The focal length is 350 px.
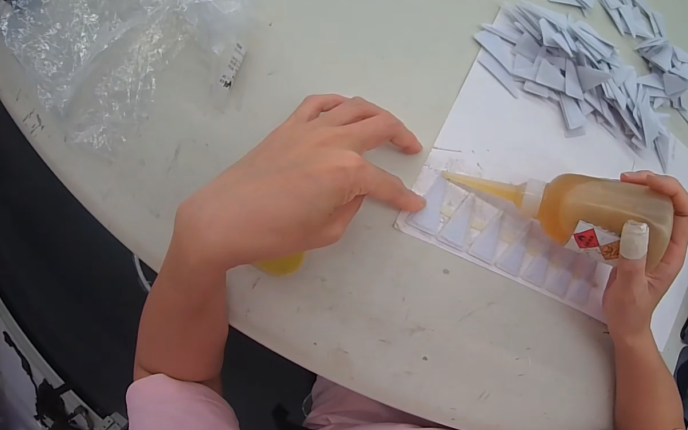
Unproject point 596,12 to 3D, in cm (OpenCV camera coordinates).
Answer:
(27.2, -22.4, 26.3)

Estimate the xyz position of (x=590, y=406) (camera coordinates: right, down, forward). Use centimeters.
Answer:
(25.7, 22.5, 27.4)

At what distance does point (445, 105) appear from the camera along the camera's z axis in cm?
27.4

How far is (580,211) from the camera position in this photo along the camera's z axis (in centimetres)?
19.7

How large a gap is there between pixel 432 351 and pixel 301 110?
220mm

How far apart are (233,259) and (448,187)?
174mm

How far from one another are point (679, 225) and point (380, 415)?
347mm

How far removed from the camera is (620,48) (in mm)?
262

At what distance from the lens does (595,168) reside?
27.2cm

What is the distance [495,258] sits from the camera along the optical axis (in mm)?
273

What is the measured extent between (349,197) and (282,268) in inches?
4.19

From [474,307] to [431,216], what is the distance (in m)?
0.088

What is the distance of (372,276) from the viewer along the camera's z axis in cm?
27.9

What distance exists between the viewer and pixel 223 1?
242 mm

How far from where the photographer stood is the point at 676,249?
167 mm

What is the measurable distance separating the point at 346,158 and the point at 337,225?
0.137 ft

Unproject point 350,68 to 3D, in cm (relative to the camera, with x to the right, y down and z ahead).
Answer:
(0.3, -12.2, 27.7)

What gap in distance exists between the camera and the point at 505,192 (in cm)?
24.3
